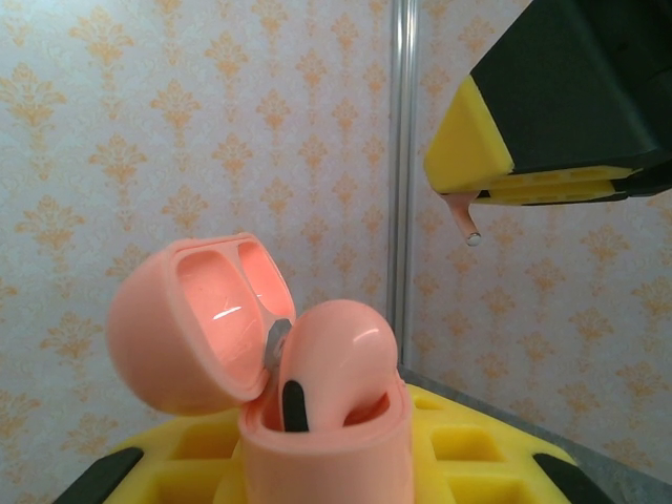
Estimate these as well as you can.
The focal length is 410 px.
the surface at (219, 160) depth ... 53.3 cm
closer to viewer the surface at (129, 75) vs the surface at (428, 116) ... the surface at (129, 75)
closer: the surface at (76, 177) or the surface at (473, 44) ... the surface at (76, 177)
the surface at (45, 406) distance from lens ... 43.8 cm
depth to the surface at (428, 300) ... 80.3 cm
